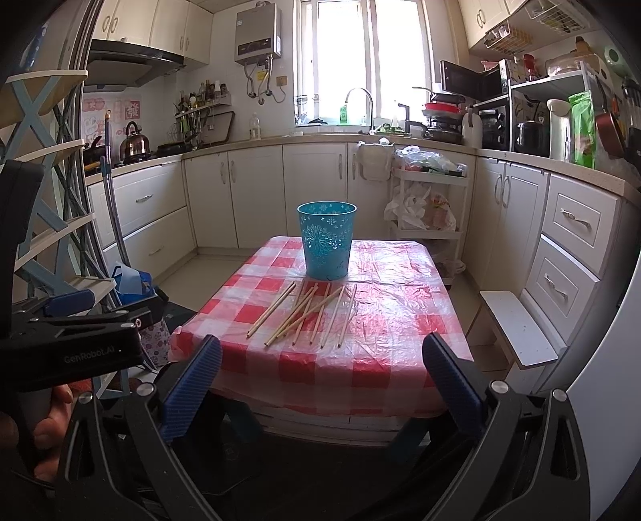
From the viewpoint of this photo, the spot at [280, 98] is 1.6 m away.
In the real scene, the spot at [359, 393] and the spot at [280, 98] are separated by 2.0 m, point to point.
The depth of the spot at [431, 117] is 1.3 m.
The spot at [359, 393] is at a depth of 0.3 m.
The spot at [274, 198] sits 1.4 m from the camera.
